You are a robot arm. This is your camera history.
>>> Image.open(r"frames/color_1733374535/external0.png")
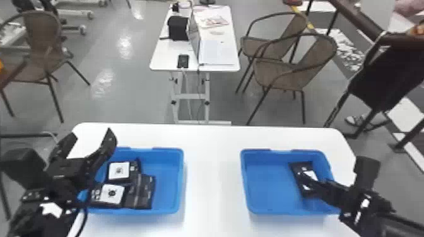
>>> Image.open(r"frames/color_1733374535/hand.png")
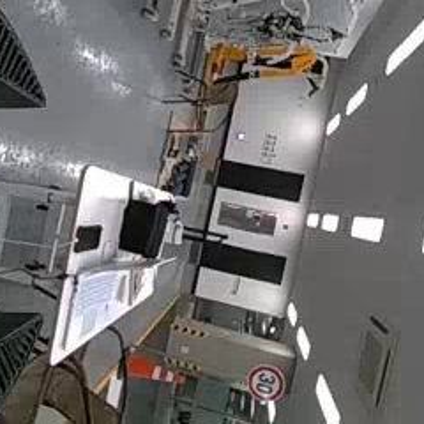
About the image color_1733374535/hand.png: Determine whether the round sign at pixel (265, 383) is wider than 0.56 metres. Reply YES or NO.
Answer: NO
